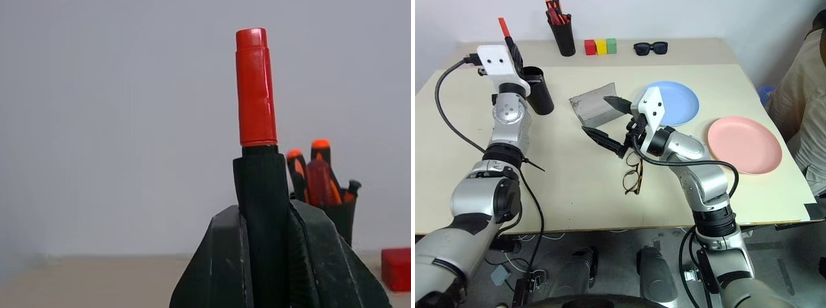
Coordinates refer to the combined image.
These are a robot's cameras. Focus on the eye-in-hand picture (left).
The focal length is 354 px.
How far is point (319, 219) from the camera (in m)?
0.081
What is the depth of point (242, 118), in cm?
9.9
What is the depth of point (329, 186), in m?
0.405
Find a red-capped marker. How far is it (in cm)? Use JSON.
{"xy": [254, 92], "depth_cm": 9.8}
